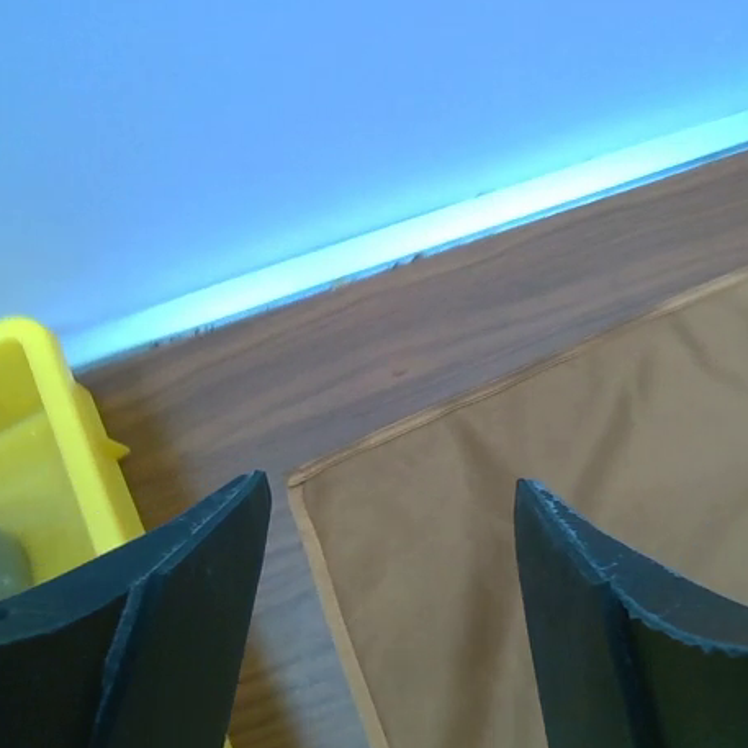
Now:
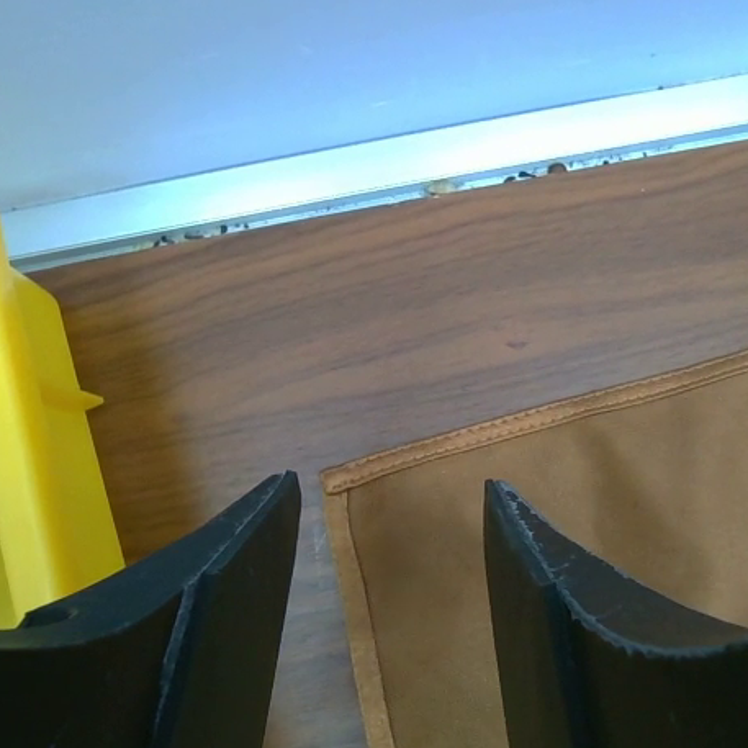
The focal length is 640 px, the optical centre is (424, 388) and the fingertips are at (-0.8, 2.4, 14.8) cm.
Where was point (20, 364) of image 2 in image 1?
[86, 422]
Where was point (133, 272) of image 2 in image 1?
[140, 367]
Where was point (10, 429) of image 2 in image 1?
[88, 473]
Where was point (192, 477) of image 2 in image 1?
[194, 494]
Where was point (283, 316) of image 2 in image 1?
[244, 379]
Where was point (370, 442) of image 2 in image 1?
[312, 450]
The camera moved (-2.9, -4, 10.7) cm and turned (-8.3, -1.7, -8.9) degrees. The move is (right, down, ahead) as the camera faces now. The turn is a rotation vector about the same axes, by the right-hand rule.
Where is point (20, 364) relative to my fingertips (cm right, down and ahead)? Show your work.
In image 1: (86, 422)
Lens distortion: small
With the camera's turn undone = (86, 422) rotated by (8.3, 1.7, 8.9) degrees = (113, 279)
Shift in x = 113 - 20 = 93 px
Pixels from centre = 113 - 424 = -311 px
Depth = (focal length × move right - pixels from centre × move ahead) / shift = (640 × (-2.9) - (-311) × 10.7) / 93 = (-1856 - (-3327.7)) / 93 = 1471.7 / 93 = 15.8 cm
Right of the camera = (x - centre x) × depth / focal length = (20 - 424) × 15.8 / 640 = -10.0 cm
Down from the camera = (y - centre y) × depth / focal length = (364 - 388) × 15.8 / 640 = -0.6 cm
Offset = (right, down, depth) - fingertips = (-10.0, -0.6, 15.8) - (-0.8, 2.4, 14.8) = (-9.2, -3.0, 1.0) cm
Between the fingers? no
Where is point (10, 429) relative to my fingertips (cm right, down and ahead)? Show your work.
In image 1: (88, 473)
Lens distortion: small
With the camera's turn undone = (88, 473) rotated by (8.3, 1.7, 8.9) degrees = (111, 329)
Shift in x = 111 - 10 = 101 px
Pixels from centre = 111 - 424 = -313 px
Depth = (focal length × move right - pixels from centre × move ahead) / shift = (640 × (-2.9) - (-313) × 10.7) / 101 = (-1856 - (-3349.1)) / 101 = 1493.1 / 101 = 14.8 cm
Right of the camera = (x - centre x) × depth / focal length = (10 - 424) × 14.8 / 640 = -9.6 cm
Down from the camera = (y - centre y) × depth / focal length = (429 - 388) × 14.8 / 640 = 0.9 cm
Offset = (right, down, depth) - fingertips = (-9.6, 0.9, 14.8) - (-0.8, 2.4, 14.8) = (-8.8, -1.5, 0.0) cm
Between the fingers? no
